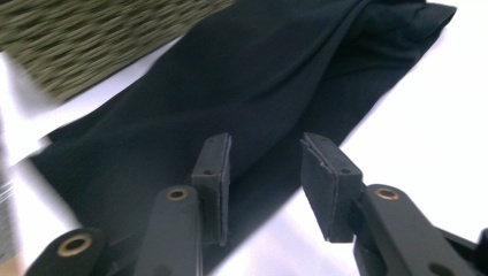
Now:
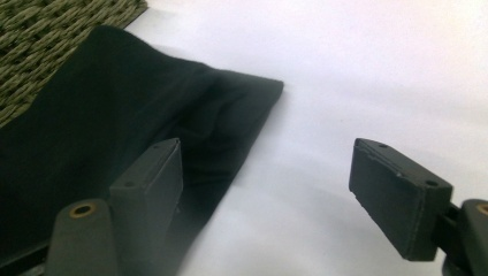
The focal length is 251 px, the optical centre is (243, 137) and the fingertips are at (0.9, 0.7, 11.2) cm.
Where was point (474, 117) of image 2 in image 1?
out of view
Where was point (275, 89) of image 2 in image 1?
[449, 11]
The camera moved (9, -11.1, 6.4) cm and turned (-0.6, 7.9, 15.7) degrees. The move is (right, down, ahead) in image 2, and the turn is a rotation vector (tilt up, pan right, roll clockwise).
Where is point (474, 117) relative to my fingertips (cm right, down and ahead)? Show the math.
In image 1: out of view, so can't triangulate
Estimated depth ≈ 13.7 cm
Right of the camera ≈ 12.8 cm
Down from the camera ≈ -1.1 cm
Offset = (right, down, depth) - fingertips = (12.8, -1.1, 13.7) - (0.9, 0.7, 11.2) = (11.9, -1.8, 2.5) cm
Between the fingers? no
